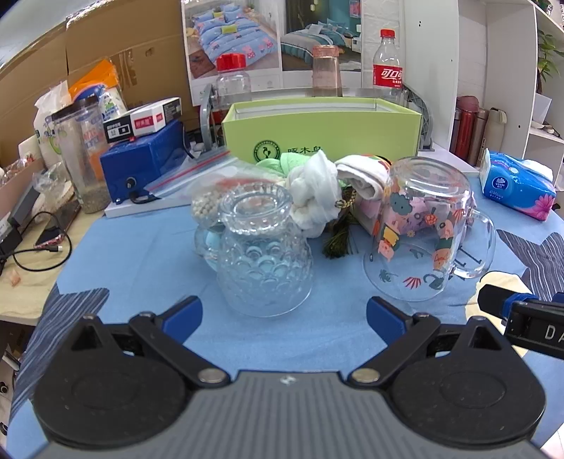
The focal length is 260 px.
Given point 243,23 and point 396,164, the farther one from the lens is point 243,23.
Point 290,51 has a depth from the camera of 48 centimetres.
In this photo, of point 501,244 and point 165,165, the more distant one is point 165,165.
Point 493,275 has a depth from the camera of 21 centimetres.
